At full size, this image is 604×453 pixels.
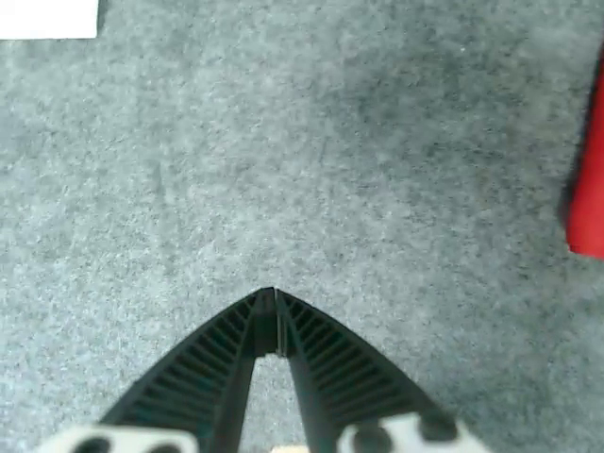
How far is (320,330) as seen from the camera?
110mm

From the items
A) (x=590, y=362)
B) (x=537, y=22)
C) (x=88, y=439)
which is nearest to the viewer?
(x=88, y=439)

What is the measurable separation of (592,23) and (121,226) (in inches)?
9.50

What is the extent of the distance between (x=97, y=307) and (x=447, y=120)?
0.20 m

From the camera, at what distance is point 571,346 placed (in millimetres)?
218

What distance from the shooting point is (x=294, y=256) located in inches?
8.55

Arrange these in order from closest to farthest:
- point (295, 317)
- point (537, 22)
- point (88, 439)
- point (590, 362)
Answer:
point (88, 439)
point (295, 317)
point (537, 22)
point (590, 362)

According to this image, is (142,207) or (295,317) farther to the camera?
(142,207)

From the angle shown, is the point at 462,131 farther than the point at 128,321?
No

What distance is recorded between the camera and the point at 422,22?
192mm

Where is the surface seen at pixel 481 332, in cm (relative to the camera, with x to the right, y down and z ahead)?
(9.3, 5.4, 22.0)

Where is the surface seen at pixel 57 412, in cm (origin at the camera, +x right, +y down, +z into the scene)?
(-13.9, 10.6, 24.3)

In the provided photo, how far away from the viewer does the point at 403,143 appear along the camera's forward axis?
0.20 m

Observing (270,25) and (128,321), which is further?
(128,321)

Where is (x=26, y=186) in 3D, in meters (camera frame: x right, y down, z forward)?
(-0.140, -0.021, 0.218)

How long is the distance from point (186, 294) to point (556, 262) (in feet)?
0.62

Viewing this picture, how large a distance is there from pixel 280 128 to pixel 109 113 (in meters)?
0.08

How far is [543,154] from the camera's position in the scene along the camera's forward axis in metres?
0.20

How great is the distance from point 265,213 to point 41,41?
13.3 centimetres

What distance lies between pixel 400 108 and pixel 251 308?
127 mm

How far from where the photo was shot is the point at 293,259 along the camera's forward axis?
0.22m

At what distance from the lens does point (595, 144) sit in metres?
0.18

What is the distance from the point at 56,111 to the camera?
20.9cm
